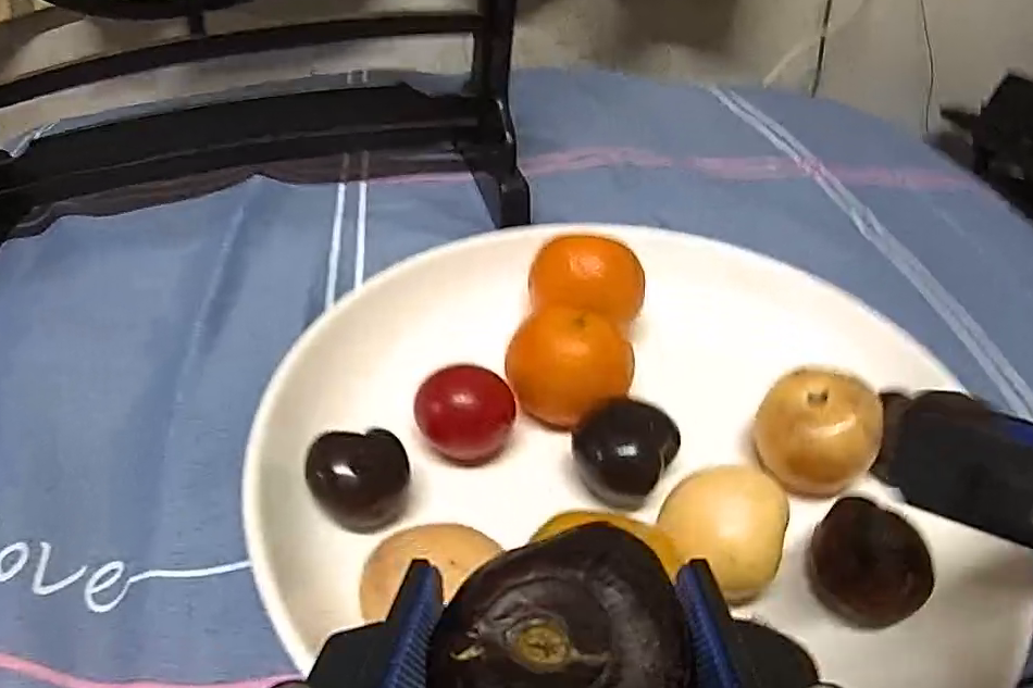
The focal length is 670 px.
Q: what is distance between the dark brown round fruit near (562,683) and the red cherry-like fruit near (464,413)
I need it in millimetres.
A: Looks like 125 millimetres.
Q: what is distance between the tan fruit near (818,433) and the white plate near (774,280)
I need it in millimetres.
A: Looks like 103 millimetres.
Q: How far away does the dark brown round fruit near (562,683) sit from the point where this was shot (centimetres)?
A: Estimated at 9 centimetres.
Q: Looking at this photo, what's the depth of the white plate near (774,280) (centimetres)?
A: Maybe 29 centimetres.
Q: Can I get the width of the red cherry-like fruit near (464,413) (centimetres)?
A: I'd put it at 3 centimetres.
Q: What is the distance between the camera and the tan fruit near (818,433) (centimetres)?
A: Maybe 21 centimetres.
